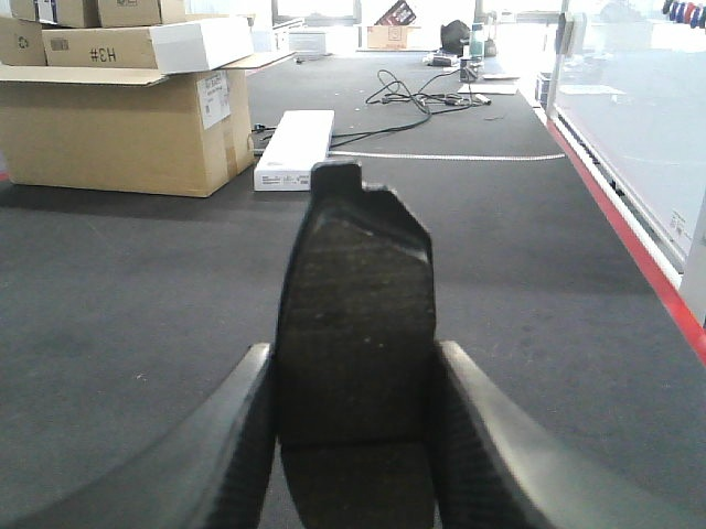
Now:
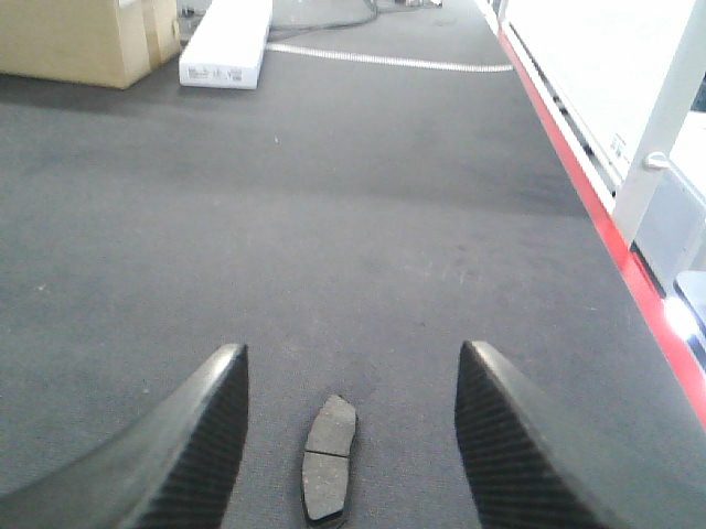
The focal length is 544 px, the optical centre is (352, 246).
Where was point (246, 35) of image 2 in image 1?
[312, 144]
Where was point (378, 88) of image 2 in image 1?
[435, 182]
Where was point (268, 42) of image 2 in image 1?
[331, 148]
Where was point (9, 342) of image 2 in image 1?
[112, 426]
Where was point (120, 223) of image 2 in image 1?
[206, 316]
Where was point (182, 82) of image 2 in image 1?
[256, 188]
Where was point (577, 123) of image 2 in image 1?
[634, 204]
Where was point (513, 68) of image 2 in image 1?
[565, 156]
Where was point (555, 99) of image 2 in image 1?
[610, 182]
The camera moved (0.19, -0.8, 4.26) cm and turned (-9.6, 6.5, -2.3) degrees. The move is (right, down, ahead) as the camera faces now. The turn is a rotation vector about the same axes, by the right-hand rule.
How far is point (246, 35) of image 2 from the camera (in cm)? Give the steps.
Same point in image 1: (312, 144)
Lens distortion: small
Corrected for the turn = (312, 144) rotated by (9.6, -6.5, 2.3) degrees = (252, 40)
Parallax in x = 252 − 246 = 6 px, too small to triangulate
Depth ≈ 112.8 cm
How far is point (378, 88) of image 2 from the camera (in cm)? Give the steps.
Same point in image 1: (435, 182)
Lens distortion: small
Corrected for the turn = (435, 182) rotated by (9.6, -6.5, 2.3) degrees = (379, 90)
Parallax in y = 90 − 88 = 2 px, too small to triangulate
Depth ≈ 107.8 cm
